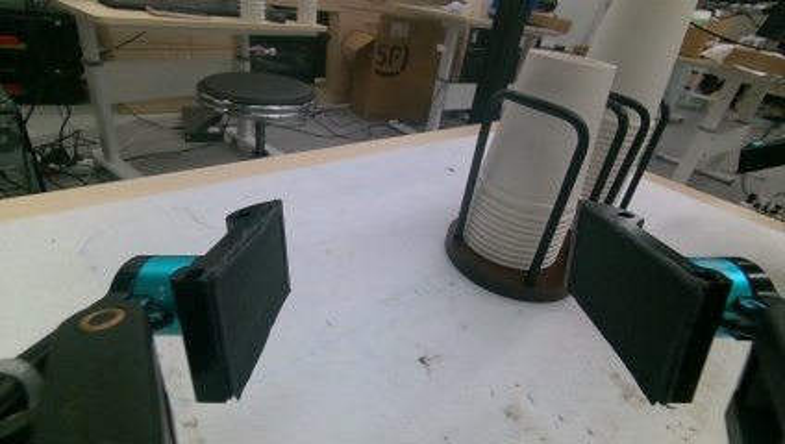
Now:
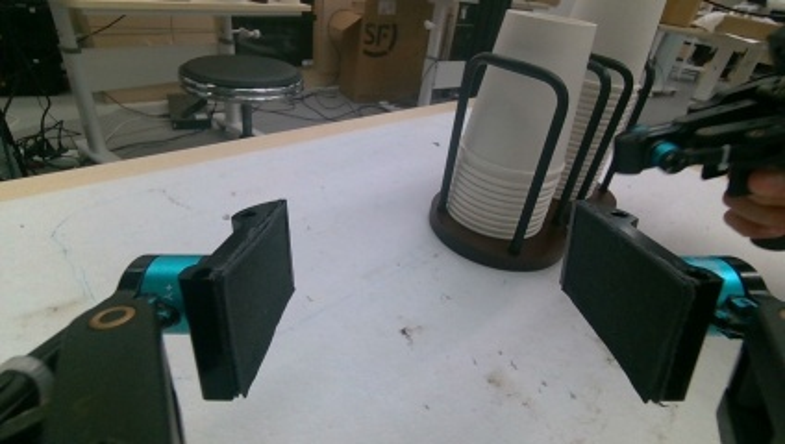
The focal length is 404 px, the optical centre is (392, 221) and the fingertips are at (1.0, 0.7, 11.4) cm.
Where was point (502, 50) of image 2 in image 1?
[522, 88]
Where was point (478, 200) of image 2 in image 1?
[495, 230]
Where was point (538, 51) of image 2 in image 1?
[558, 90]
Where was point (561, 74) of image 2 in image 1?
[581, 113]
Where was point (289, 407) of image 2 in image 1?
[311, 434]
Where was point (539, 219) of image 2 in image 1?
[555, 250]
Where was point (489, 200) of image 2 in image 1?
[506, 231]
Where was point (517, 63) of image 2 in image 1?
[537, 101]
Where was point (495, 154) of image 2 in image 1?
[513, 186]
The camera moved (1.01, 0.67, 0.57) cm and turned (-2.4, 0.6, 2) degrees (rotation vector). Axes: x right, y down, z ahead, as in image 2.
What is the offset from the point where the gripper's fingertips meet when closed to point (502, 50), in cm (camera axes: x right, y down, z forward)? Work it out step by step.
Match in image 1: (522, 88)
Lens distortion: small
Without the rotation = (522, 88) rotated by (2.4, -0.6, -2) degrees = (514, 65)
Shift in y = 65 - 50 = 15 px
Pixels from centre = 65 - 221 = -156 px
Depth = (focal length * move down - pixels from centre * move ahead) / shift = (404 * 0.67 - (-156) * 0.57) / 15 = (270.68 - (-88.92)) / 15 = 359.6 / 15 = 24.0 cm
Right of the camera = (x - centre x) * depth / focal length = (502 - 392) * 24.0 / 404 = 6.5 cm
Down from the camera = (y - centre y) * depth / focal length = (50 - 221) * 24.0 / 404 = -10.2 cm
Offset = (right, down, depth) - fingertips = (6.5, -10.2, 24.0) - (1.0, 0.7, 11.4) = (5.5, -10.9, 12.6) cm
Is that point where the fingertips would close? no
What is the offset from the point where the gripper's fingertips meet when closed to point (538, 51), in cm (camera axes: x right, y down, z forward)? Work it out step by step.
Match in image 1: (558, 90)
Lens distortion: small, but the point shifts too little to triangulate reliably
Depth by eye: about 22.9 cm
Right of the camera: about 8.4 cm
Down from the camera: about -9.8 cm
Offset = (right, down, depth) - fingertips = (8.4, -9.8, 22.9) - (1.0, 0.7, 11.4) = (7.4, -10.5, 11.5) cm
Is that point where the fingertips would close? no
